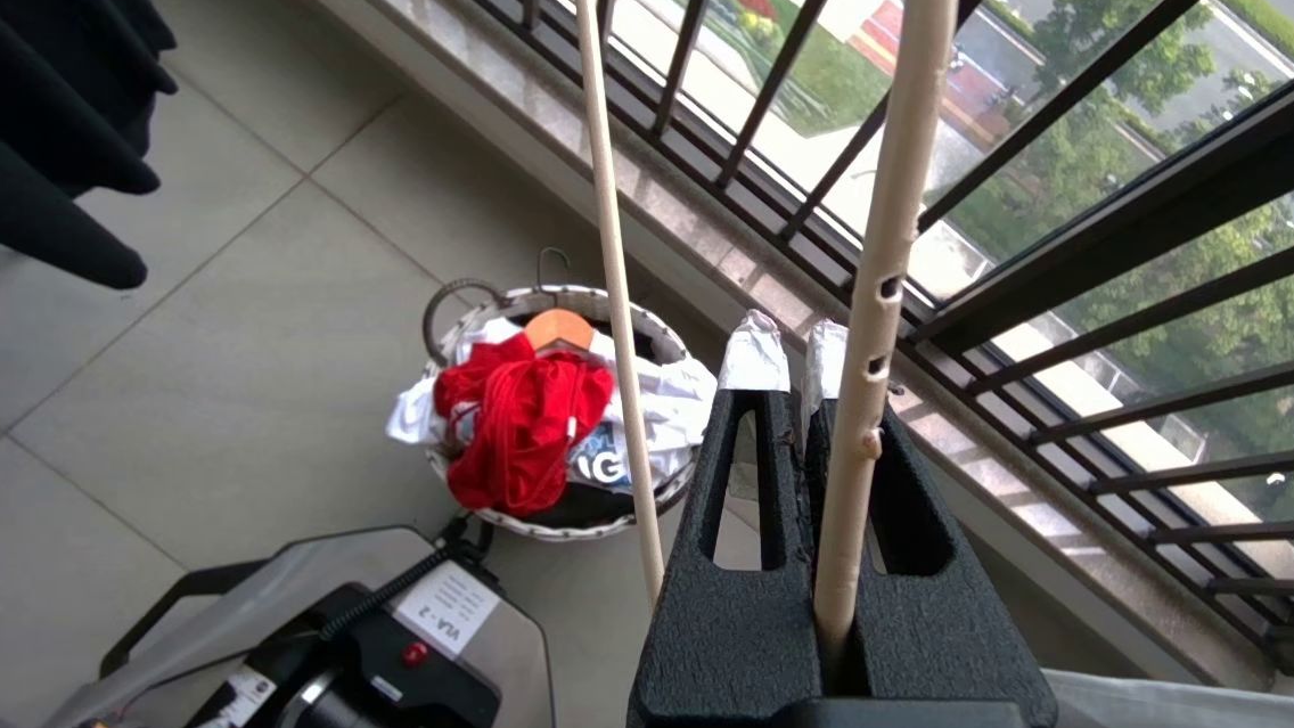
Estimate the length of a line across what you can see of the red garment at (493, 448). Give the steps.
True size: about 20.8 cm
Edges: (465, 506), (540, 355)
Size in pixels = sqrt((540 - 465)^2 + (506 - 355)^2) = 169 px
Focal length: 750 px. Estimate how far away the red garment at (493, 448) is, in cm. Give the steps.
Distance = focal length * true size / size in pixels = 750 * 20.8 / 169 = 92.3 cm
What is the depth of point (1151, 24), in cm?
58.1
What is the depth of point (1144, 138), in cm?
69.6
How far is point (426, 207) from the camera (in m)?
1.338
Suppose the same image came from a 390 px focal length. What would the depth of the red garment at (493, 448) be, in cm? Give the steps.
Distance = focal length * true size / size in pixels = 390 * 20.8 / 169 = 48.0 cm
